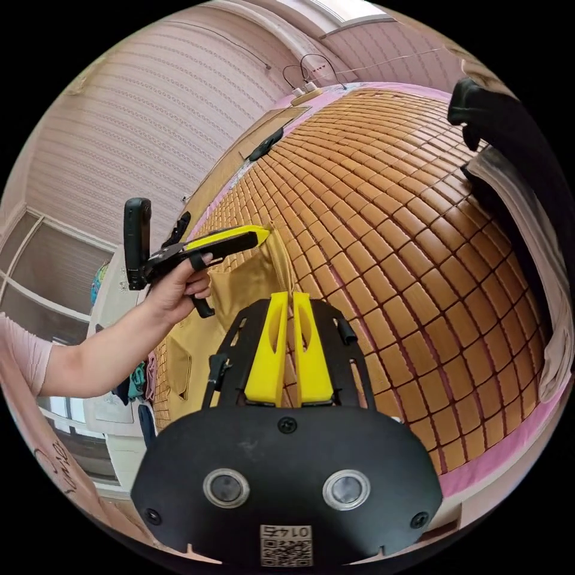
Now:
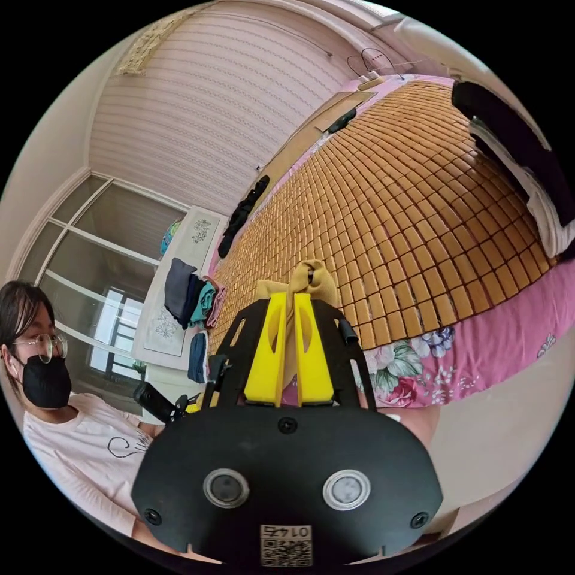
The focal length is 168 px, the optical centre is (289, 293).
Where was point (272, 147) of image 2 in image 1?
[198, 175]
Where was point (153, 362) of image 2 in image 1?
[109, 432]
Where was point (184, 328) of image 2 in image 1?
[126, 403]
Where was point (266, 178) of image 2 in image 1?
[187, 215]
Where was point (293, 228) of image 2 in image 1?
hidden
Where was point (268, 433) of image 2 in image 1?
on the gripper
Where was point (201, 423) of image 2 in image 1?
on the gripper
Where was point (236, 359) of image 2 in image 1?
on the gripper
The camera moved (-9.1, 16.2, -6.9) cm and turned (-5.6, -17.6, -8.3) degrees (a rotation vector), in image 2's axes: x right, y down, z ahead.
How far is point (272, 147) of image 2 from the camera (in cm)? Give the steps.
Same point in image 1: (198, 175)
Lens distortion: too large to triangulate
Estimated depth ≈ 111.6 cm
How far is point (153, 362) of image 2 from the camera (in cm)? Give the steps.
Same point in image 1: (109, 432)
Lens distortion: too large to triangulate
Estimated depth ≈ 90.0 cm
